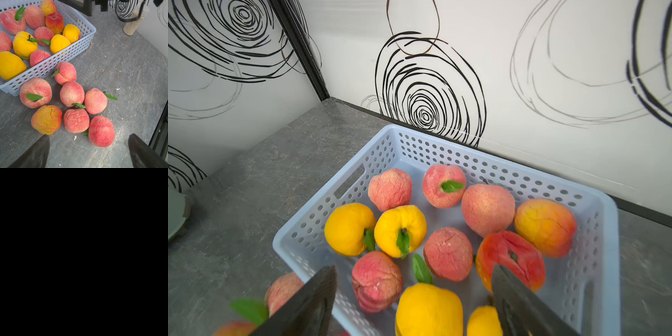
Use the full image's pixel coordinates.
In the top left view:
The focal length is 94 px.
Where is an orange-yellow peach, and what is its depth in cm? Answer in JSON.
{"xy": [46, 119], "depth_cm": 20.9}
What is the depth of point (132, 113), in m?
0.343
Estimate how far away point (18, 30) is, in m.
0.307
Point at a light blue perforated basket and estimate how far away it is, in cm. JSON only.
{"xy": [55, 62], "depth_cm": 29.1}
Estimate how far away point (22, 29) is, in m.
0.315
